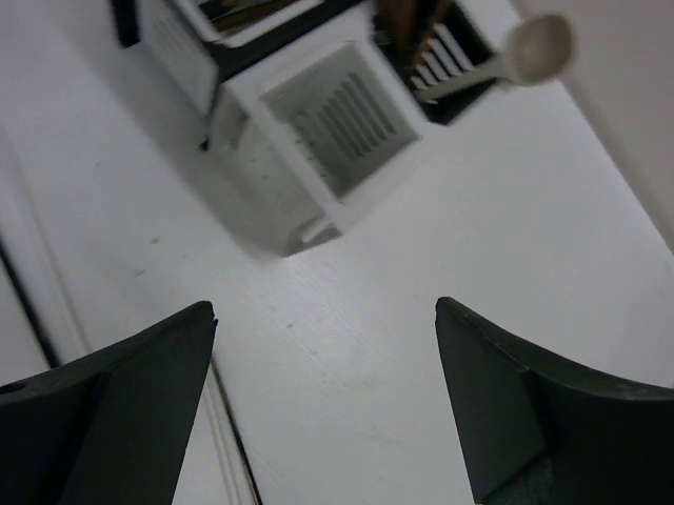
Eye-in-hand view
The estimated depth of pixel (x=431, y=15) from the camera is 0.290 metres.
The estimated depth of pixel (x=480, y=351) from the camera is 0.101 metres.
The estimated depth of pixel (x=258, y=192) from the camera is 0.337 metres.
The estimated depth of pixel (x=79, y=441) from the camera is 0.072 metres.
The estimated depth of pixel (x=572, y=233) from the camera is 0.501 metres.
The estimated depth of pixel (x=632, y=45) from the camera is 0.451 metres.
